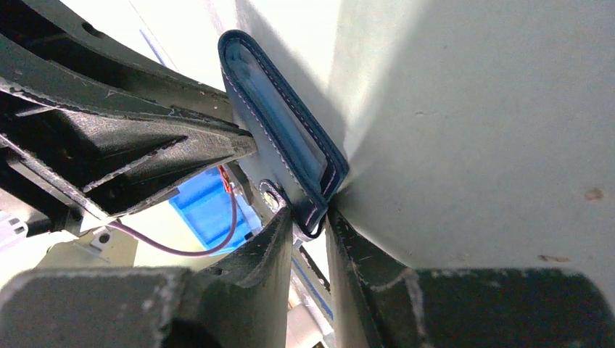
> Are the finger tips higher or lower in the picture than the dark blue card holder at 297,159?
Lower.
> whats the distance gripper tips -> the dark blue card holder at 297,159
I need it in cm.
About 4.1 centimeters.
